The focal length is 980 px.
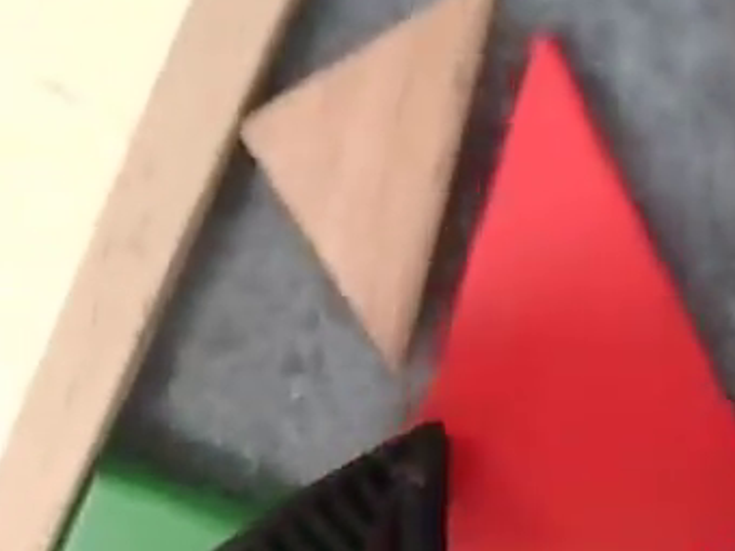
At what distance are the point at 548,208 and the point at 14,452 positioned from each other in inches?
2.74

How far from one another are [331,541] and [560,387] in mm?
35

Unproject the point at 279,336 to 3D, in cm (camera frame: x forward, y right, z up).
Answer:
(12.7, -1.1, -0.8)

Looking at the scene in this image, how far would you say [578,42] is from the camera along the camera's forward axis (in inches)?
4.55

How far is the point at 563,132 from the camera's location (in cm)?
11.2

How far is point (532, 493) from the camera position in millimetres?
123

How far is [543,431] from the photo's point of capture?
0.397ft

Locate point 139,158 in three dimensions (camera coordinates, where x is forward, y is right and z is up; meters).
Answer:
(0.114, -0.025, 0.013)

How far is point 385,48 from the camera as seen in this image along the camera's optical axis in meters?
0.109

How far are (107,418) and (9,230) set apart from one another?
25 millimetres

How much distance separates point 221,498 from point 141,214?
0.040 m

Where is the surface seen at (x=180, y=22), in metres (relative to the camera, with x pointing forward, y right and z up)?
(0.111, -0.020, 0.028)

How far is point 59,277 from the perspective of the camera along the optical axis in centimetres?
12.3

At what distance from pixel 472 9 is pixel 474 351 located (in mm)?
41

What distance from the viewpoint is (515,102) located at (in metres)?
0.117

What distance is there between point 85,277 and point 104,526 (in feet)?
0.105

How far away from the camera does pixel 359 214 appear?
114 mm

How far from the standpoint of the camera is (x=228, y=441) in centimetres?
13.1
